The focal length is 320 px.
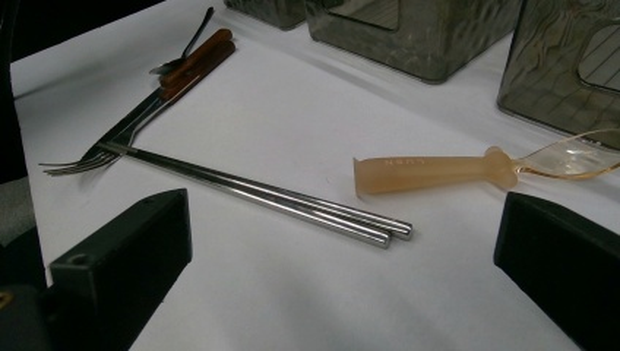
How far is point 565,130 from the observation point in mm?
173

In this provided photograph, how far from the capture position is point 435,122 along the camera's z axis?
20.1cm

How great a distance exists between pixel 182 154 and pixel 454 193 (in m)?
0.181

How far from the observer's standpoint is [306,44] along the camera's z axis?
0.305 metres

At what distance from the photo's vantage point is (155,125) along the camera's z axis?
26.3cm

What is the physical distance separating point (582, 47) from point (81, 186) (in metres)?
0.310

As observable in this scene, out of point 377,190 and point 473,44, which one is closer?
point 377,190

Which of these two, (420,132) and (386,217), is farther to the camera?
(420,132)

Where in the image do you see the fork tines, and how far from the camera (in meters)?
(79, 167), 0.232 meters

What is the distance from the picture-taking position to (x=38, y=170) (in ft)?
0.828

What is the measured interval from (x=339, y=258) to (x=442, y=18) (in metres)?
0.157

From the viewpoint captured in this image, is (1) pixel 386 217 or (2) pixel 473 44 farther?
(2) pixel 473 44

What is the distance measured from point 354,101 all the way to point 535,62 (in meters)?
0.108

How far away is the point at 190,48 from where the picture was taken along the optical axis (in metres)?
0.353

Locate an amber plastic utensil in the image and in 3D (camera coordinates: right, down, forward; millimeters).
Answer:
[430, 174], at (62, -1, 163)

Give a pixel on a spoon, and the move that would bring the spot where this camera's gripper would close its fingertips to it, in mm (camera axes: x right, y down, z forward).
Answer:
(201, 29), offset (-141, -187, 272)

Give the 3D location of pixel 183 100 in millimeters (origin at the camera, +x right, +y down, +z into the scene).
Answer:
(-111, -68, 280)

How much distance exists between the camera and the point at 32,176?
24.9 centimetres

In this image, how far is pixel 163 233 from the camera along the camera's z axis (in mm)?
74

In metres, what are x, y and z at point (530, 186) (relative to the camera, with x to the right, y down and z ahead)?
(0.111, 0.005, 0.158)
